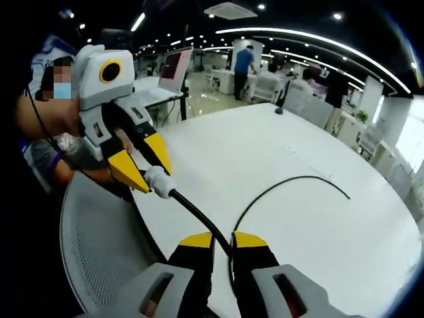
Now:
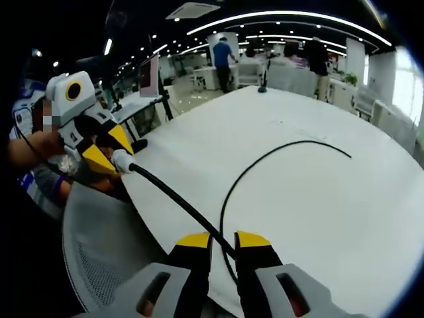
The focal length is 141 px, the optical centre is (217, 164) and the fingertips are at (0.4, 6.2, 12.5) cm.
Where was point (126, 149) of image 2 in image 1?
[163, 166]
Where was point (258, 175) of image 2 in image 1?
[266, 204]
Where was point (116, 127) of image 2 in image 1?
[155, 135]
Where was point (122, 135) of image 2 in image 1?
[161, 147]
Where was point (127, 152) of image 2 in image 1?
[165, 171]
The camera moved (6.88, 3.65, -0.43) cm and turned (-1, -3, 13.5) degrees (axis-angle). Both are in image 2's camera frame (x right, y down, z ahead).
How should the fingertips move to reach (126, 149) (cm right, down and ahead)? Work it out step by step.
Same point in image 1: (163, 166)
Lens distortion: too large to triangulate
Depth by eye: about 13.9 cm
Right of the camera: about -10.8 cm
Down from the camera: about -1.8 cm
Offset = (right, down, depth) - fingertips = (-10.8, -1.8, 13.9) - (0.4, 6.2, 12.5) = (-11.2, -8.0, 1.4) cm
Would closing now pinch that exact spot? no
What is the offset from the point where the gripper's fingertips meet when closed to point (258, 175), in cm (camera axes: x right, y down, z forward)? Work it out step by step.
Same point in image 1: (266, 204)
Lens distortion: too large to triangulate
Depth by eye: about 35.9 cm
Right of the camera: about 10.6 cm
Down from the camera: about 2.8 cm
Offset = (right, down, depth) - fingertips = (10.6, 2.8, 35.9) - (0.4, 6.2, 12.5) = (10.2, -3.4, 23.4) cm
Would closing now pinch that exact spot? no
